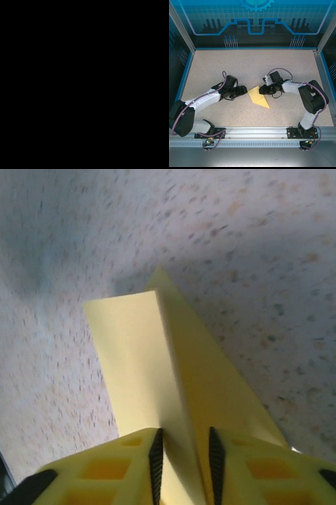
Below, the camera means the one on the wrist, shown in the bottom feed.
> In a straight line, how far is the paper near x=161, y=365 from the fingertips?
Approx. 29 millimetres.
